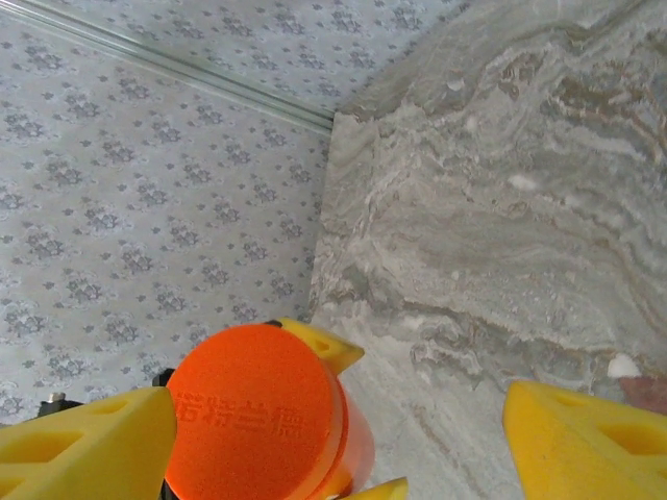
Query: To center the gripper on the round cap, go left or right?
Result: left
Query: Guess how far the round cap is from the lens. Answer in millimeters.
Result: 107 mm
